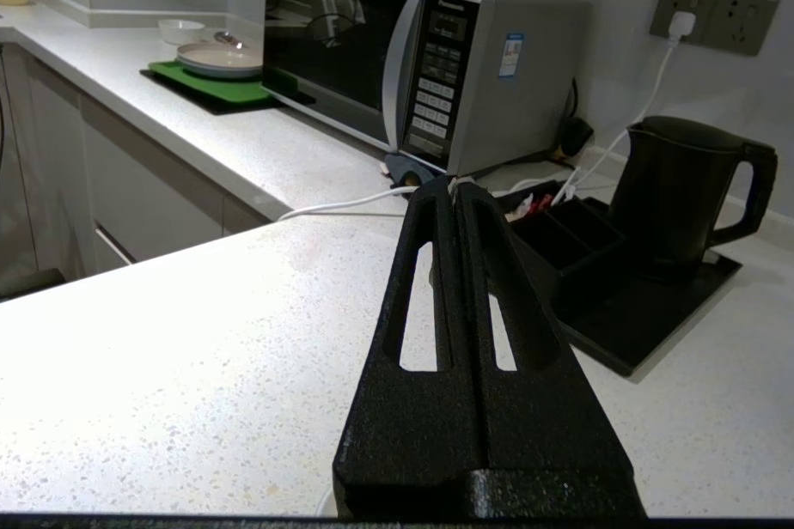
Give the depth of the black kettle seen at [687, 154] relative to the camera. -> 660mm
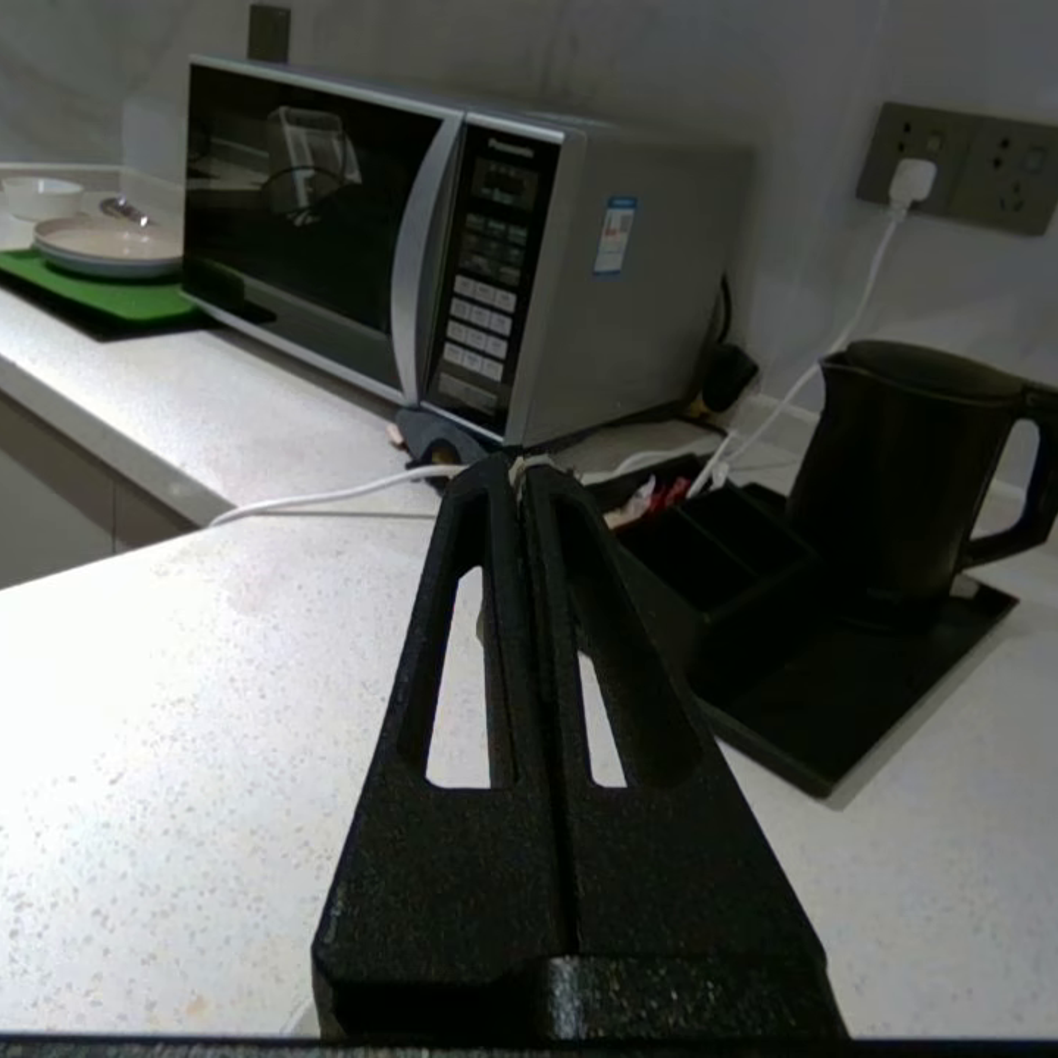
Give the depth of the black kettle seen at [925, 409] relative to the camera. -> 647mm
